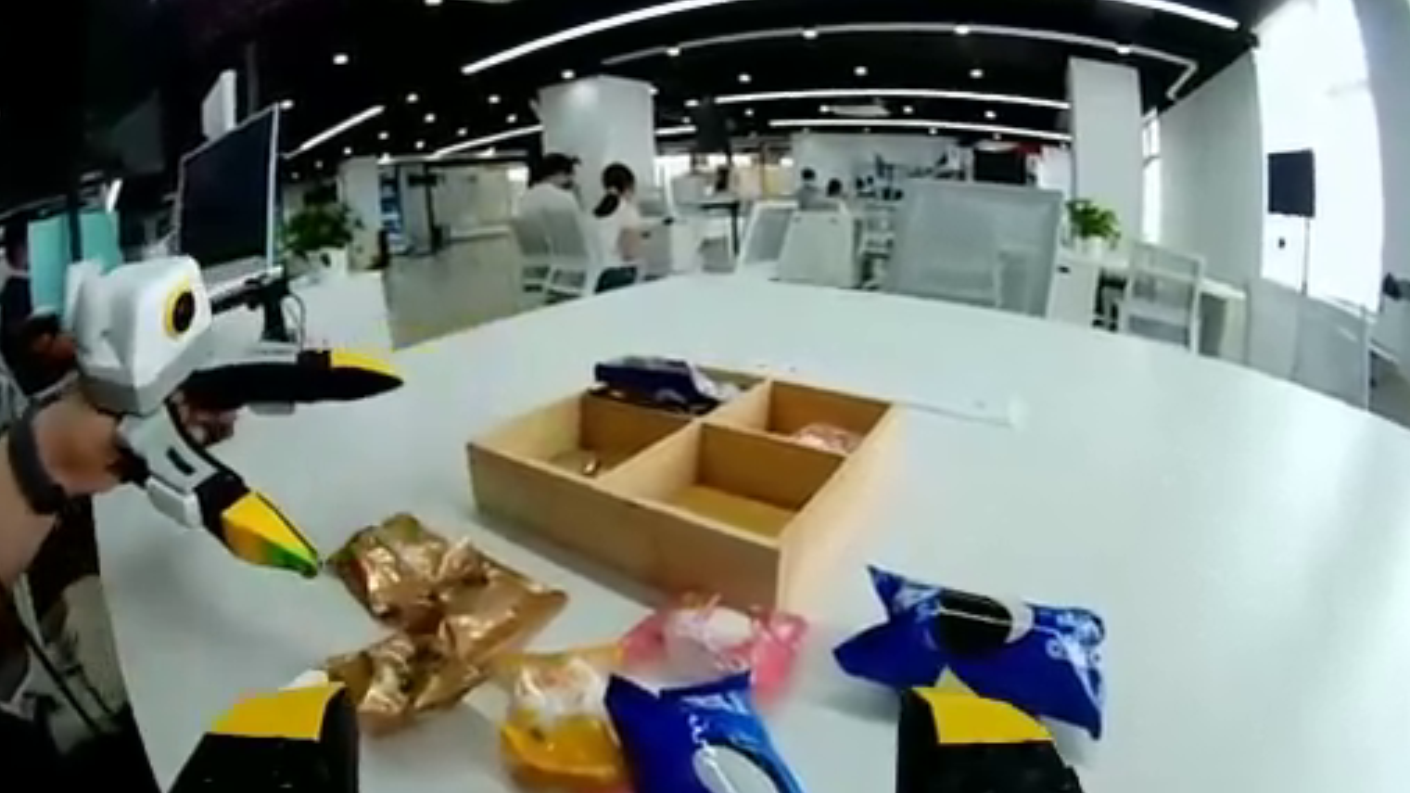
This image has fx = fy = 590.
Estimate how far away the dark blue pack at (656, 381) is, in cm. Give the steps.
Actual size ~ 8.8 cm
Opposite edges: (594, 370), (719, 393)
Size in the image = sqrt((719 - 594)**2 + (393 - 370)**2) = 127 px
Distance = focal length * actual size / size in the image = 590 * 8.8 / 127 = 40.9 cm
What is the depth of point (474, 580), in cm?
27.1
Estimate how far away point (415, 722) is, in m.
0.20
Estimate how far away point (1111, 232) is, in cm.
245.6
